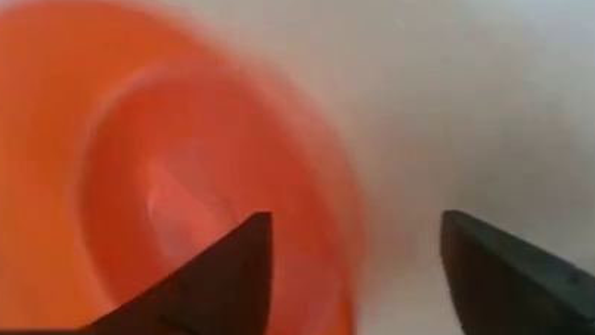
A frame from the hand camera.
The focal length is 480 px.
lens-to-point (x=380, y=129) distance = 115 millimeters.
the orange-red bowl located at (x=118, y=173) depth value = 145 millimeters.
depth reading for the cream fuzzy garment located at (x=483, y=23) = No cream fuzzy garment visible.
